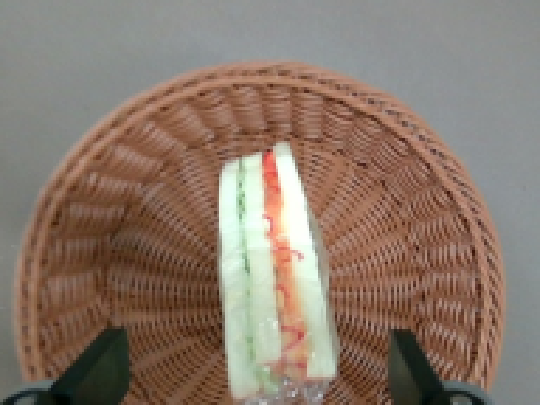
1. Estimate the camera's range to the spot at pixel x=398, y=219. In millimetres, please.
Depth: 305 millimetres.
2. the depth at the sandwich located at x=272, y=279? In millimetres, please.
221 millimetres or so.
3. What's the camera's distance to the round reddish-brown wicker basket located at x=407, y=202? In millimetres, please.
299 millimetres from the camera.
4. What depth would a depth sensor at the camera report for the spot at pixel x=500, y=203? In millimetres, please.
About 319 millimetres from the camera.
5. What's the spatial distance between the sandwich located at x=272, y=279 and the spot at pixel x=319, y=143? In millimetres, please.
Close to 120 millimetres.
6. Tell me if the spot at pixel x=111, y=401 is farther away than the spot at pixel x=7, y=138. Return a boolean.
False
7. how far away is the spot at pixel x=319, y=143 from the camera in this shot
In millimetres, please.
About 305 millimetres.
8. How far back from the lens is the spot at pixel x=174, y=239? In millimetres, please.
The depth is 309 millimetres.
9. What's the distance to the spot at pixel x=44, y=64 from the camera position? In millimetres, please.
Maybe 316 millimetres.
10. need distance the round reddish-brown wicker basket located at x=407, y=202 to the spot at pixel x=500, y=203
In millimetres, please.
Roughly 80 millimetres.
